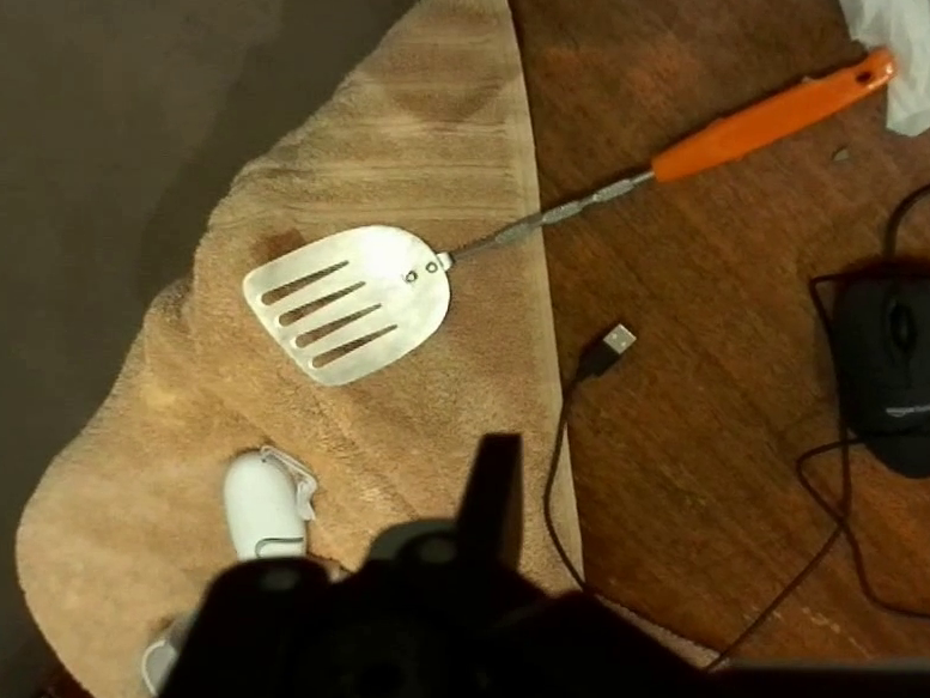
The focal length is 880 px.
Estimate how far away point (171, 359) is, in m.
0.48
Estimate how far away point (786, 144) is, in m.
0.38
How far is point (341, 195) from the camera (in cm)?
42.3
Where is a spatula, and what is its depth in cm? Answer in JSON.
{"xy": [345, 298], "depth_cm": 44.3}
